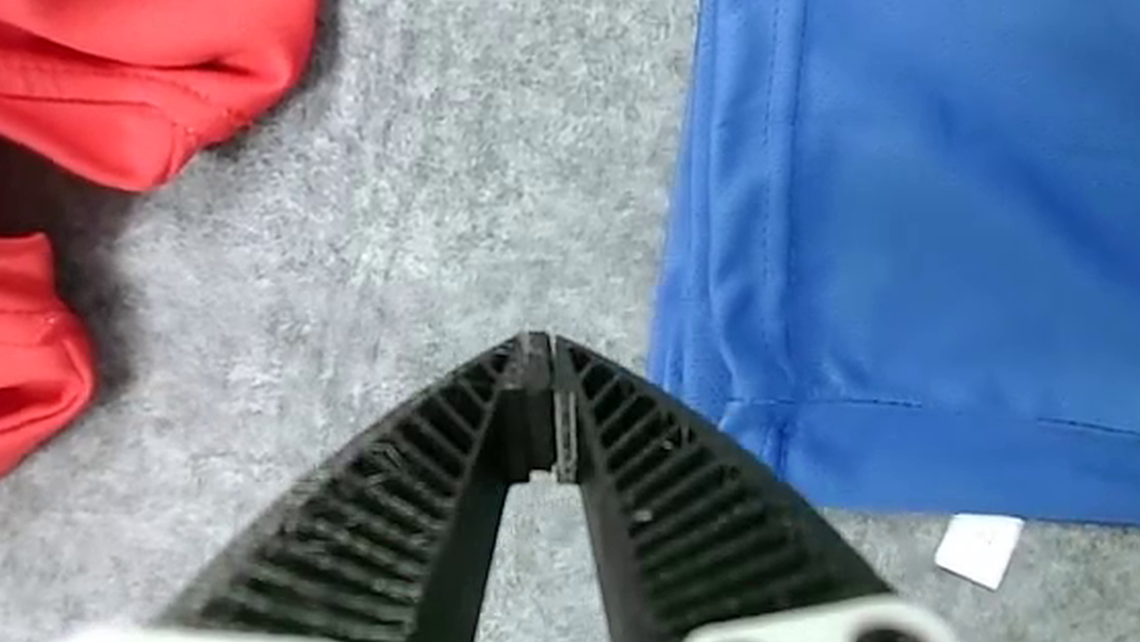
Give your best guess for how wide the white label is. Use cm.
1.5cm
